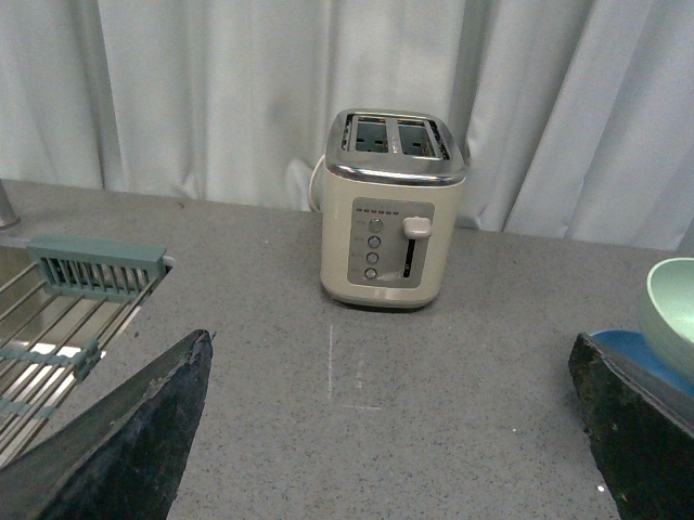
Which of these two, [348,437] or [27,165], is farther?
[27,165]

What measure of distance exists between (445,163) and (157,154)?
0.501m

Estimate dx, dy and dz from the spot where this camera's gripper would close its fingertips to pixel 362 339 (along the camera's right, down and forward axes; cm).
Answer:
(0.8, 6.4, 38.7)

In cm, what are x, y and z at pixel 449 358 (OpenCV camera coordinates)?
(11.2, 10.0, 47.2)

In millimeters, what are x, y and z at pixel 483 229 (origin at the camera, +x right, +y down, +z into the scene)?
(230, -63, 728)

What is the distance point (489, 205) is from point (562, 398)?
35.5 centimetres

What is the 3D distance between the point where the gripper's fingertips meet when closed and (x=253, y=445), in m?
0.314

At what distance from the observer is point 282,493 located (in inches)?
13.31

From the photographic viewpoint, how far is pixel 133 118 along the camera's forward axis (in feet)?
2.238

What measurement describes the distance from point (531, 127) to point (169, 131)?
563 millimetres

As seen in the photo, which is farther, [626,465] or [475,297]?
[475,297]

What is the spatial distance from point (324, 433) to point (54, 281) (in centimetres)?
49.8

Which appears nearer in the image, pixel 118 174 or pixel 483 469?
pixel 483 469

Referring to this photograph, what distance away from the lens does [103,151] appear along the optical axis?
2.460 ft

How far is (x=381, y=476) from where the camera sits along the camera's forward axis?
1.162 ft

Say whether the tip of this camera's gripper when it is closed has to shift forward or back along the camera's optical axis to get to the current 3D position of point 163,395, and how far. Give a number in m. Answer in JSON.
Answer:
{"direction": "back", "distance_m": 0.025}

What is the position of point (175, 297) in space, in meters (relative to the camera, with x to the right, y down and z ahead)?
(-0.212, 0.039, 0.535)

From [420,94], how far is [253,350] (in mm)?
423

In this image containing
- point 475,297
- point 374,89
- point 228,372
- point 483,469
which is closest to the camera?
point 483,469

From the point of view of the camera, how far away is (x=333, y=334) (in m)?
0.492

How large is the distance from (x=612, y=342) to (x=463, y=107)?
15.04 inches

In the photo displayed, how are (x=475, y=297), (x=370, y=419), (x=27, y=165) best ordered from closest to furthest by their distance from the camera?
(x=370, y=419) → (x=475, y=297) → (x=27, y=165)

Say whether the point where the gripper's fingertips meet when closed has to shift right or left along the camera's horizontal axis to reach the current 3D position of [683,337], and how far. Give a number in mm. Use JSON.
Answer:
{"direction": "right", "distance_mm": 237}

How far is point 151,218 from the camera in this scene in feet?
2.302

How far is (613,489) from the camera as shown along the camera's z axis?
0.276 ft

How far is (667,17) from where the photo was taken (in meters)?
0.544

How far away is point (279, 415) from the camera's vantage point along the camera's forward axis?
397 millimetres
